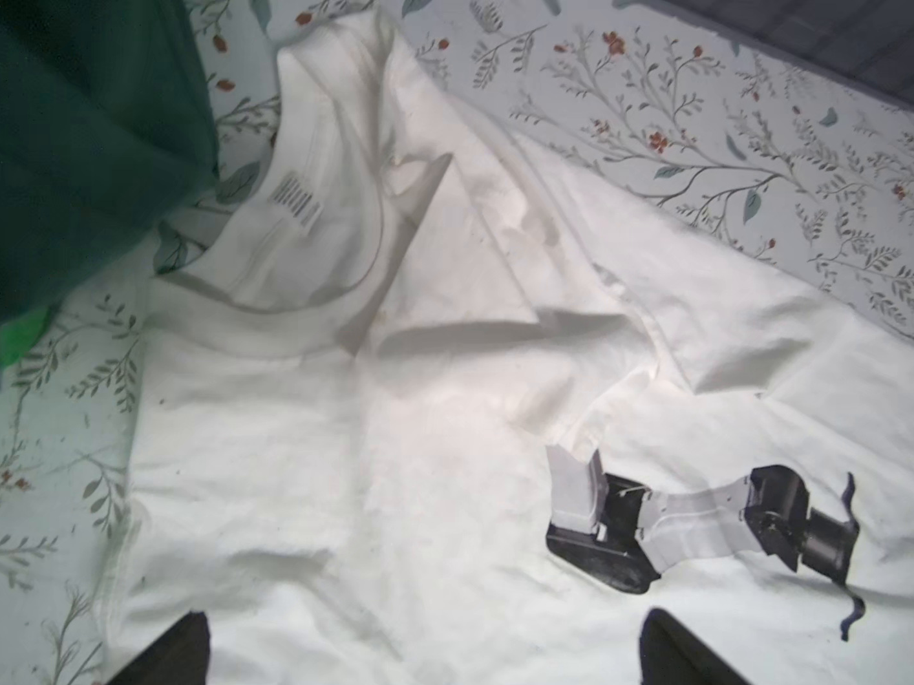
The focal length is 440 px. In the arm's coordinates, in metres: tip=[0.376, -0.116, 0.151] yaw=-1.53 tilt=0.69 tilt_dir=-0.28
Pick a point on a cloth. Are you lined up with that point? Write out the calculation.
Cloth: at (484, 313)
Spot straight below the gripper: (350, 545)
Error right in the picture ~ 0.076 m
Error up in the picture ~ 0.122 m
Picture right, in the arm's axes = (cos(yaw), sin(yaw)) = (cos(-1.53), sin(-1.53)) = (0.041, -0.999)
Picture up, in the arm's axes = (-sin(yaw), cos(yaw)) = (0.999, 0.041)
Move = error right * picture right + error up * picture up = 0.076 * (0.041, -0.999) + 0.122 * (0.999, 0.041) = (0.125, -0.071) m
Goal = tip + move = (0.376, -0.116) + (0.125, -0.071) = (0.501, -0.187) m
Length of the move = sqrt(0.125**2 + (-0.071)**2) = 0.144 m
Lined up (within 0.02 m)? 0.144 >= 0.02, so no
